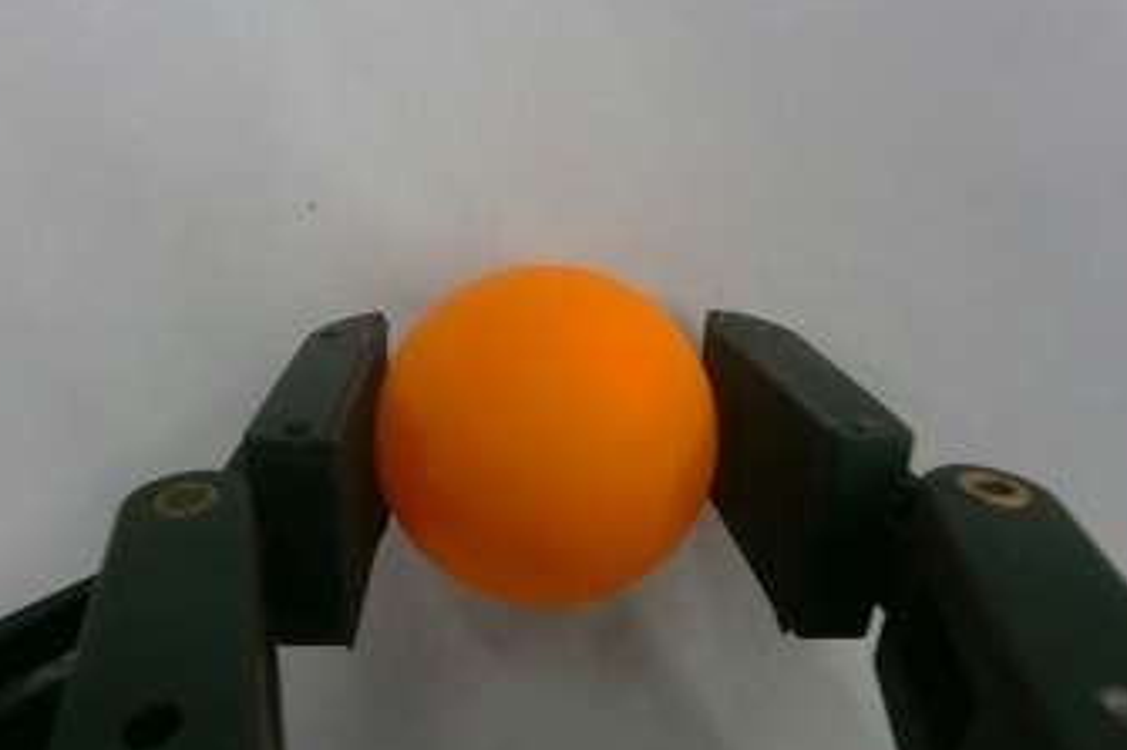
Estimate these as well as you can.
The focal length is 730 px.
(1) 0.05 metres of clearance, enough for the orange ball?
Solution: yep
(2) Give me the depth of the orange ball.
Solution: roughly 0.076 metres
